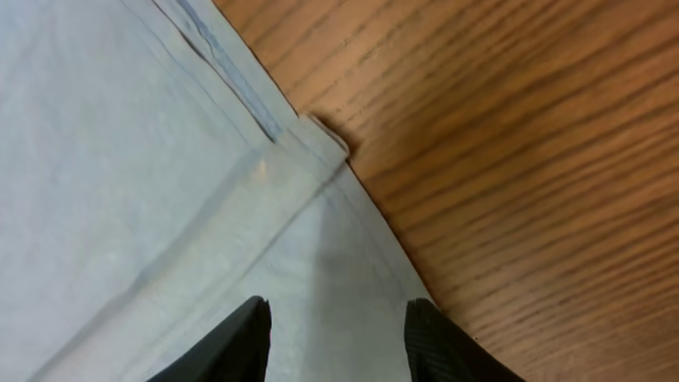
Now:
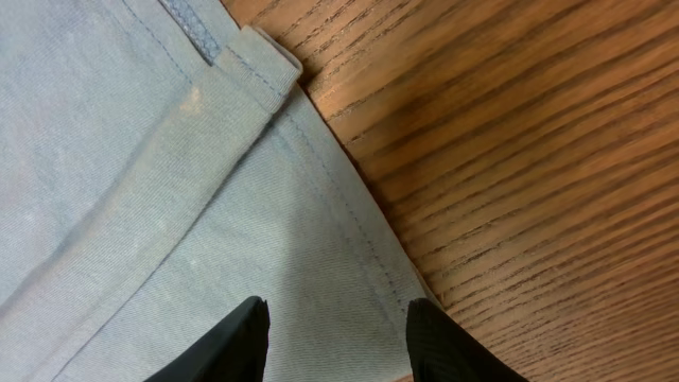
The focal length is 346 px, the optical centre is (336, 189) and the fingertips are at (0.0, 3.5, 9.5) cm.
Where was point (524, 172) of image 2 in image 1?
[525, 226]
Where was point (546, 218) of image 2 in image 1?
[545, 263]
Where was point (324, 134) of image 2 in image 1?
[361, 195]
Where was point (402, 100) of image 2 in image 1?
[424, 168]
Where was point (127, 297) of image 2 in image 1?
[191, 325]
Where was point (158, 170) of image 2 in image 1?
[229, 224]
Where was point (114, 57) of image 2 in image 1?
[194, 133]
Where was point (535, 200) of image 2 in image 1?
[535, 248]
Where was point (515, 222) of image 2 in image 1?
[519, 266]
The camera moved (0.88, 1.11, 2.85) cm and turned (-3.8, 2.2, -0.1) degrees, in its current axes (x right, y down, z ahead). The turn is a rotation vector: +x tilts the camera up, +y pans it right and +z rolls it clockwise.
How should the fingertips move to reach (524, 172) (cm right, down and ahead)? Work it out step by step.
Same point in image 1: (525, 226)
Lens distortion: small
Without the rotation = (525, 226) rotated by (3.8, -2.2, 0.1) degrees = (507, 203)
Parallax in y = 203 - 172 = 31 px
Pixels from centre = 203 - 189 = 14 px
Depth = (focal length × move down - pixels from centre × move ahead) / parallax = (346 × 1.11 - 14 × 2.85) / 31 = (384.06 - 39.9) / 31 = 344.16 / 31 = 11.1 cm
Right of the camera = (x - centre x) × depth / focal length = (524 - 336) × 11.1 / 346 = 6.0 cm
Down from the camera = (y - centre y) × depth / focal length = (172 - 189) × 11.1 / 346 = -0.5 cm
From the fingertips = (right, down, depth) - fingertips = (6.0, -0.5, 11.1) - (0.0, 3.5, 9.5) = (6.0, -4.0, 1.6) cm
Between the fingers? no
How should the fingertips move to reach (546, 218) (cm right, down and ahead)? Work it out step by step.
Same point in image 1: (545, 263)
Lens distortion: small
Without the rotation = (545, 263) rotated by (3.8, -2.2, 0.1) degrees = (525, 238)
Parallax in x = 525 - 546 = -21 px
Pixels from centre = 525 - 336 = 189 px
Depth = (focal length × move right - pixels from centre × move ahead) / parallax = (346 × 0.88 - 189 × 2.85) / (-21) = (304.48 - 538.65) / (-21) = -234.17 / (-21) = 11.2 cm
Right of the camera = (x - centre x) × depth / focal length = (546 - 336) × 11.2 / 346 = 6.8 cm
Down from the camera = (y - centre y) × depth / focal length = (218 - 189) × 11.2 / 346 = 0.9 cm
From the fingertips = (right, down, depth) - fingertips = (6.8, 0.9, 11.2) - (0.0, 3.5, 9.5) = (6.8, -2.6, 1.7) cm
Between the fingers? no
